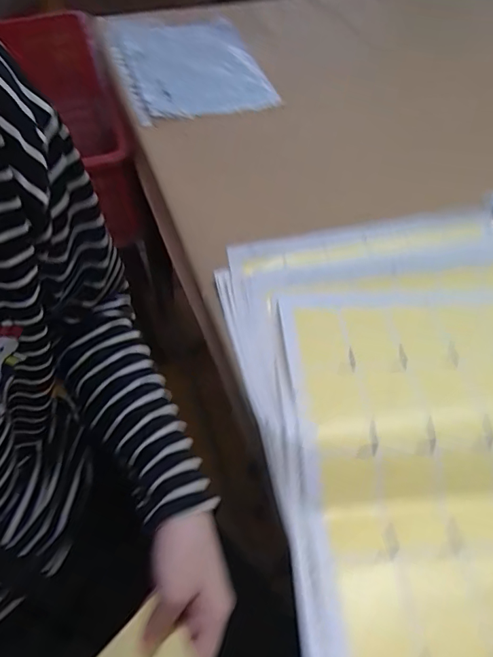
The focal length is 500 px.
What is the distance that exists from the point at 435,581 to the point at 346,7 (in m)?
0.98

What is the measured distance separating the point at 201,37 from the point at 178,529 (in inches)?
32.58

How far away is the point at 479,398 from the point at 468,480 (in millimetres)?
74

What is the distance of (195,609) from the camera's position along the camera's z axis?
35.4cm

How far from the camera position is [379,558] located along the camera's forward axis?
0.37m

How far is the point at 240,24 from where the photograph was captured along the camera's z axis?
0.97 meters

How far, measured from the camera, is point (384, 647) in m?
0.33

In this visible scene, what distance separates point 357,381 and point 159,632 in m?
0.26

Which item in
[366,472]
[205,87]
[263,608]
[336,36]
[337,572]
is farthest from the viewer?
[336,36]

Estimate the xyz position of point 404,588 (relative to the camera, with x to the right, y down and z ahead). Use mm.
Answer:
(113, 185, 353)

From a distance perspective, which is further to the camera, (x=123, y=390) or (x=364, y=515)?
(x=123, y=390)

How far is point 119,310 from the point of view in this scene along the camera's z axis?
0.45 meters

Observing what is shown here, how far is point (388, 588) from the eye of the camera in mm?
353

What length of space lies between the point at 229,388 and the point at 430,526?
236mm

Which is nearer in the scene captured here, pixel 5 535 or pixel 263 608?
pixel 5 535

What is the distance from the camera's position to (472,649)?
327 millimetres

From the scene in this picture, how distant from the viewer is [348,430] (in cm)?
42.1

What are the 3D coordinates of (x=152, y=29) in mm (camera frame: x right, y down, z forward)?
(-166, -529, 876)

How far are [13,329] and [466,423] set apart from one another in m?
0.36

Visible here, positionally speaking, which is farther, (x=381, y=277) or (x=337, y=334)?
(x=381, y=277)

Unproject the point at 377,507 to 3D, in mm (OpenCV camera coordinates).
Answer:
(103, 140, 388)

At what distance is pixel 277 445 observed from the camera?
0.41m

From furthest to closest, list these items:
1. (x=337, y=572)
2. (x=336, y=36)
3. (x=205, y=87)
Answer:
(x=336, y=36) > (x=205, y=87) > (x=337, y=572)
